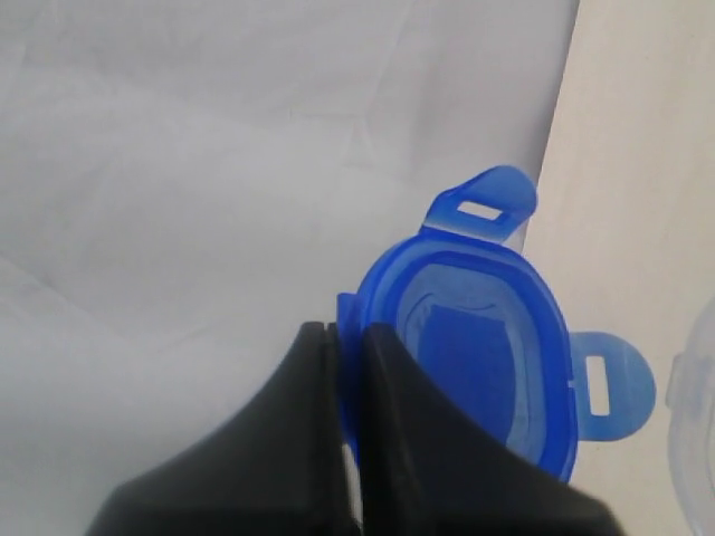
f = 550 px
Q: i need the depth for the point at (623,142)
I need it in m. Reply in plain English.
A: Roughly 0.425 m from the viewpoint.
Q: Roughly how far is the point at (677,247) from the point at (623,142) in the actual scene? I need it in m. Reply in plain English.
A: It's about 0.103 m.
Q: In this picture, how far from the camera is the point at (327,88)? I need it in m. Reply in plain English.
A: About 0.476 m.
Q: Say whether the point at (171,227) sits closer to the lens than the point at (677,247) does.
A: nope
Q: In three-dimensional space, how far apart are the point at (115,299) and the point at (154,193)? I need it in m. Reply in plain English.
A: About 0.091 m, straight-line.
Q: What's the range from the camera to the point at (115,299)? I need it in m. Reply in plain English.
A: Around 0.447 m.
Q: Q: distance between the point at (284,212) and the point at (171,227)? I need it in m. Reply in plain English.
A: Approximately 0.093 m.
